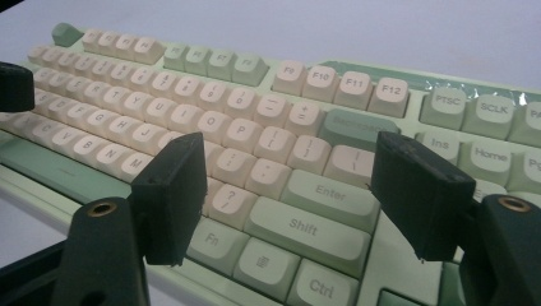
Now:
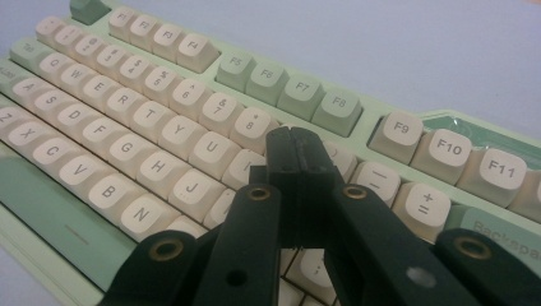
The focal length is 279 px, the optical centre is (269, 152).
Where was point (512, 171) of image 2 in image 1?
[361, 83]
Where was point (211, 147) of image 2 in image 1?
[159, 106]
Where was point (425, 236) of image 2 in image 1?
[304, 134]
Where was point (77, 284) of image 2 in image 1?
[69, 205]
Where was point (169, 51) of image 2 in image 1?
[128, 53]
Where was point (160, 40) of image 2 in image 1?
[120, 46]
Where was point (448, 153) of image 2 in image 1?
[320, 80]
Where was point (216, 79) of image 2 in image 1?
[164, 66]
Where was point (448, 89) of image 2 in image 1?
[354, 52]
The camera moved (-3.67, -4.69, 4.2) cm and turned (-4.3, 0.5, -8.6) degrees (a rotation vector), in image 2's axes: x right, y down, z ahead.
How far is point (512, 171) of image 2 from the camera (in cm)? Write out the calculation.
Match in image 1: (361, 83)
Lens distortion: small
Without the rotation = (361, 83) rotated by (4.3, -0.5, 8.6) degrees = (371, 75)
Parallax in x = 371 − 512 = -141 px
Pixels from centre = 371 − 269 = 102 px
Depth = (focal length × move right − pixels from centre × move ahead) / parallax = (279 × (-3.67) − 102 × 4.2) / (-141) = (-1023.93 − 428.4) / (-141) = -1452.33 / (-141) = 10.3 cm
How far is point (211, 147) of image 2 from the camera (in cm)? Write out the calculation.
Match in image 1: (159, 106)
Lens distortion: small
Without the rotation = (159, 106) rotated by (4.3, -0.5, 8.6) degrees = (164, 67)
Parallax in y = 67 − 147 = -80 px
Pixels from centre = 67 − 152 = -85 px
Depth = (focal length × move down − pixels from centre × move ahead) / parallax = (279 × (-4.69) − (-85) × 4.2) / (-80) = (-1308.51 − (-357)) / (-80) = -951.51 / (-80) = 11.9 cm
